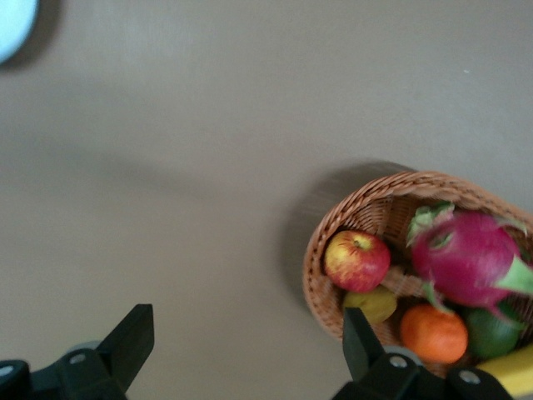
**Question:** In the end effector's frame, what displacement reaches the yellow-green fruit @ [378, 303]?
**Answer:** 142 mm to the right / 78 mm down / 218 mm forward

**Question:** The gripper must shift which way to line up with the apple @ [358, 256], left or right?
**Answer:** Right

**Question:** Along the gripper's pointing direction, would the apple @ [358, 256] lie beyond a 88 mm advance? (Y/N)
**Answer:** Y

